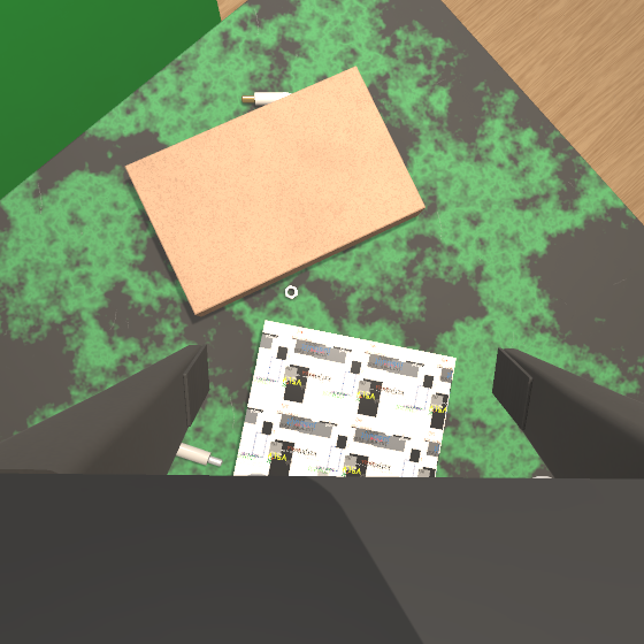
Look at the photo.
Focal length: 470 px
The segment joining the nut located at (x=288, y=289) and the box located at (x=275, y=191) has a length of 3 inches.
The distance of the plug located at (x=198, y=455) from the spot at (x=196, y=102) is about 11 inches.
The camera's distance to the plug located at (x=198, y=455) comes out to 14 inches.
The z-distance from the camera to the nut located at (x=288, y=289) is 15 inches.
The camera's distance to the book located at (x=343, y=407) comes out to 14 inches.
